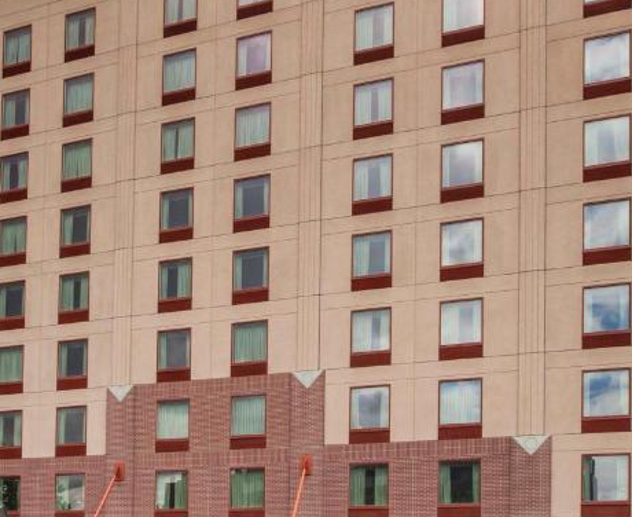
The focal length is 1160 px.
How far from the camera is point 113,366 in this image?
43456 mm

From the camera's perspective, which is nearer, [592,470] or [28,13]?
[592,470]

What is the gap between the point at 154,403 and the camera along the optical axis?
1680 inches

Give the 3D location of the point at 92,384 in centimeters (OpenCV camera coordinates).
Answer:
(-847, 477, 4391)

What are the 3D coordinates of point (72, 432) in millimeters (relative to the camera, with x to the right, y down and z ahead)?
(-9306, 6626, 44165)

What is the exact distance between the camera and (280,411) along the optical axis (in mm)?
40418

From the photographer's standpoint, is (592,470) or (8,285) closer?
(592,470)

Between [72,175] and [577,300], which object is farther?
[72,175]

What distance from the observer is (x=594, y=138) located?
37396mm

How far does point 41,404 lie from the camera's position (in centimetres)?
4481

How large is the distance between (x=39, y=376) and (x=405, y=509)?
15.8m

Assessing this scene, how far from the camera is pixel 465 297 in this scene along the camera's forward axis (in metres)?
38.3

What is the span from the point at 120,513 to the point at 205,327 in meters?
7.45

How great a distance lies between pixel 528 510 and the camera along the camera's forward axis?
3652cm

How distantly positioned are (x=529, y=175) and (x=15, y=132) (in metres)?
21.4

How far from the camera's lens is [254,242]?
41.6 meters

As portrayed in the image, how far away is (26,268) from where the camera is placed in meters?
45.9

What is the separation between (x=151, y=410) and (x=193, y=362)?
245cm

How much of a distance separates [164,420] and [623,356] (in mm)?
16501

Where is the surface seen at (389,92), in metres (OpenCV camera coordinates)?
(2.54, -5.74, 40.33)

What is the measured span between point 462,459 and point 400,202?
28.8ft
